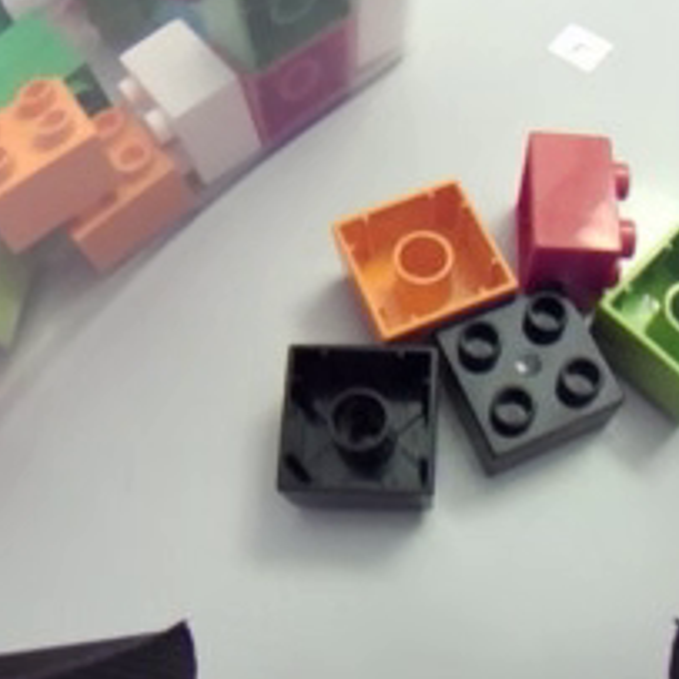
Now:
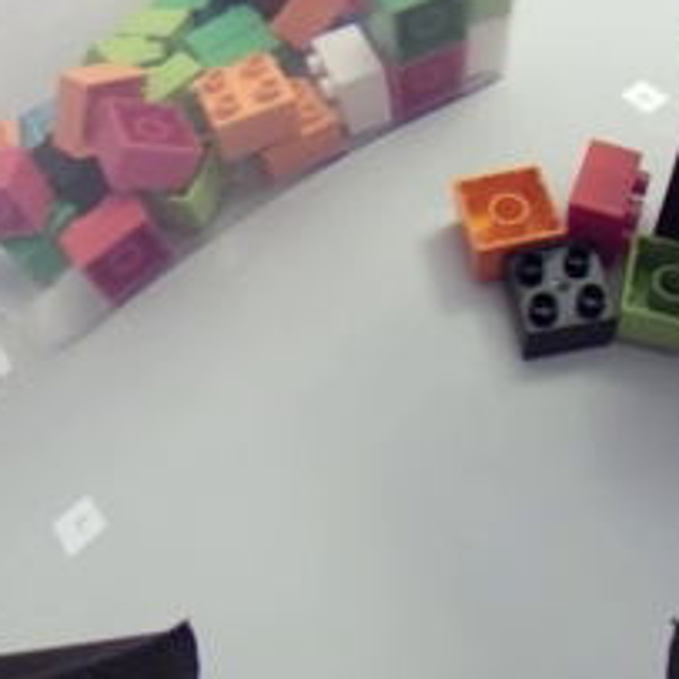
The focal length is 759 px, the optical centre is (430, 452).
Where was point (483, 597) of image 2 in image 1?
out of view
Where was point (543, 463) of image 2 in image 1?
[549, 632]
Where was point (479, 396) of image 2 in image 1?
[445, 549]
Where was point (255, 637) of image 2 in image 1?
out of view
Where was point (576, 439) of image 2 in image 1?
[589, 589]
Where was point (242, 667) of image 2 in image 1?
out of view
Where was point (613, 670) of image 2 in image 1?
out of view
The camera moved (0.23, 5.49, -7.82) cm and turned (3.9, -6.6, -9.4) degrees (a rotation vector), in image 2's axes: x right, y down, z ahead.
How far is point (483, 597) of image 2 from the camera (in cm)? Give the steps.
Same point in image 1: out of view, so can't triangulate
Depth by eye ≈ 23.0 cm
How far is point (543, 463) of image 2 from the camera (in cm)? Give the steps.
Same point in image 1: (549, 632)
Lens distortion: small
Without the rotation = (549, 632) rotated by (-3.9, 6.6, 9.4) degrees = (606, 718)
Shift in y = 718 − 463 = 255 px
Pixels from centre = 718 − 452 = 266 px
Depth = (focal length × move down − pixels from centre × move ahead) ÷ shift = (759 × 5.49 − 266 × (-7.82)) ÷ 255 = (4166.91 − (-2080.12)) ÷ 255 = 6247.03 ÷ 255 = 24.5 cm
